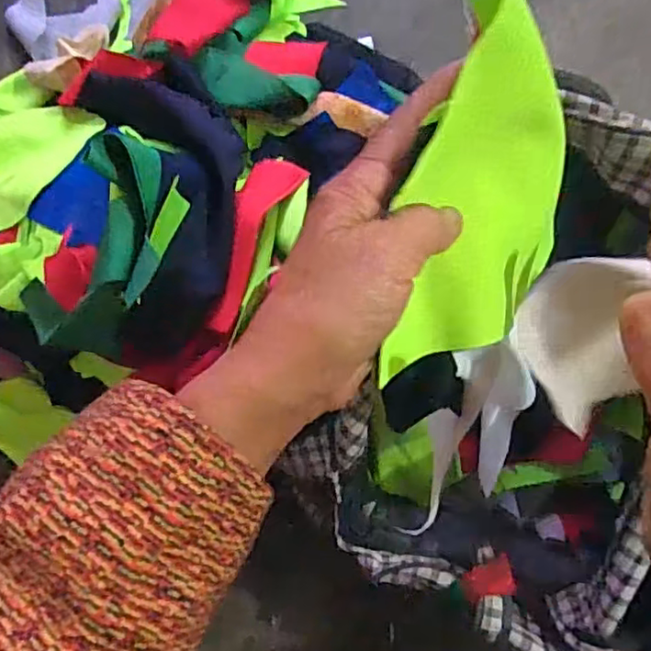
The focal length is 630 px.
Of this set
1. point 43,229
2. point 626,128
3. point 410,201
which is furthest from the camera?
point 43,229

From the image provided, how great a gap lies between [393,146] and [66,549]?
188mm

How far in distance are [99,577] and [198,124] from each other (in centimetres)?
48.6

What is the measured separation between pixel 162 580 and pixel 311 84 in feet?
1.706

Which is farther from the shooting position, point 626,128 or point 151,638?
point 626,128

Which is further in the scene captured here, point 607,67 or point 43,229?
point 607,67

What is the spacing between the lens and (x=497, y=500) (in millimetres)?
634

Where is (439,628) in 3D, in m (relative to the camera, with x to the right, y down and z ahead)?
(0.127, 0.340, 0.709)

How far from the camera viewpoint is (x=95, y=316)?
0.523 metres

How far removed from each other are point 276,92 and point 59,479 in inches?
19.15

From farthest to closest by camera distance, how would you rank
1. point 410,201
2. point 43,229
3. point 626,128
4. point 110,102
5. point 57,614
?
point 110,102 > point 43,229 > point 626,128 > point 410,201 > point 57,614

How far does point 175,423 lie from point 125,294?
1.037 feet

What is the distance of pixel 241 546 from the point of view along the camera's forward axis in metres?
0.243

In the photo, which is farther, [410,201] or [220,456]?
[410,201]

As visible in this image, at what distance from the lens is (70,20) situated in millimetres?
743

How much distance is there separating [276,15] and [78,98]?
0.773 feet

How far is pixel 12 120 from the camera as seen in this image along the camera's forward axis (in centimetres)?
67.7

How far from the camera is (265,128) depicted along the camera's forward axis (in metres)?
0.628

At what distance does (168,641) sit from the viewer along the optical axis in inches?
8.68

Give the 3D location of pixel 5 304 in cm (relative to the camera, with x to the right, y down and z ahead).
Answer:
(-30.2, -2.0, 58.3)

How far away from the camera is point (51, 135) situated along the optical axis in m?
0.681

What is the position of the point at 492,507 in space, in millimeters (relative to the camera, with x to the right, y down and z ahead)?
(166, 181, 633)

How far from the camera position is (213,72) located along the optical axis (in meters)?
0.631
